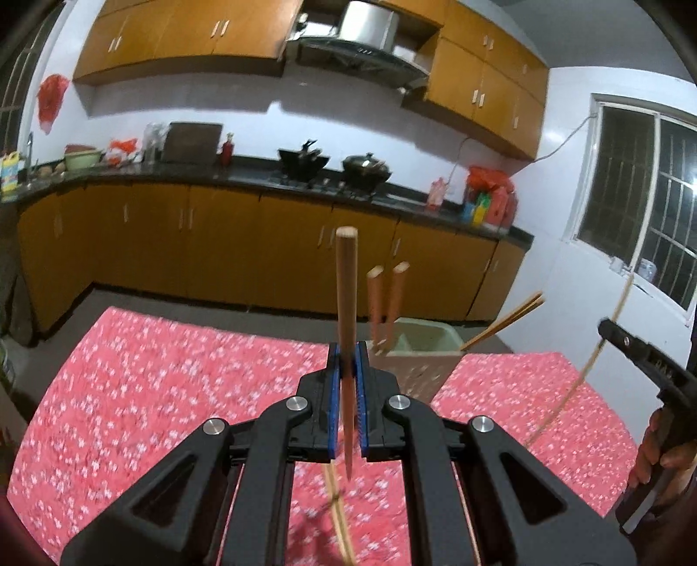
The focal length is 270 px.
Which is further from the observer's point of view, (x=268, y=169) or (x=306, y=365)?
(x=268, y=169)

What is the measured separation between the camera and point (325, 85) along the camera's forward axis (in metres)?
1.493

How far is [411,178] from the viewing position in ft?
6.354

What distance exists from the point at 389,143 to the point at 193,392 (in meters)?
1.955

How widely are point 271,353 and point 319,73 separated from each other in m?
1.874

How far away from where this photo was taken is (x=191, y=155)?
145.2 cm

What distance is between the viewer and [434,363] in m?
0.300

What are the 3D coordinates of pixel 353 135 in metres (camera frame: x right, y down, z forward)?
(0.041, -1.045, 1.702)

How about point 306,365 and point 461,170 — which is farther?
point 461,170

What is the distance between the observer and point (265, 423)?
6.5 centimetres

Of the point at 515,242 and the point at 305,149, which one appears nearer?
the point at 305,149

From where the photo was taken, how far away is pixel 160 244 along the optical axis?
1.207 meters

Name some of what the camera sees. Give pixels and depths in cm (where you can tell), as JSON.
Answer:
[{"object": "dark counter", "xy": [244, 174]}, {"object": "beige perforated holder", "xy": [421, 348]}, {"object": "wooden chopstick", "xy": [346, 296]}, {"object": "window", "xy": [645, 213]}, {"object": "red floral table", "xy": [174, 392], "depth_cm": 29.1}]

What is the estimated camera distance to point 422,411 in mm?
71

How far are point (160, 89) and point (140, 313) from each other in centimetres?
158.3

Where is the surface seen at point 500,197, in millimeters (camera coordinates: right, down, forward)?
(1171, -651, 1748)

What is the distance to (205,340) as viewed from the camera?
0.402 meters

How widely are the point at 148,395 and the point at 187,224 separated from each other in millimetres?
1188
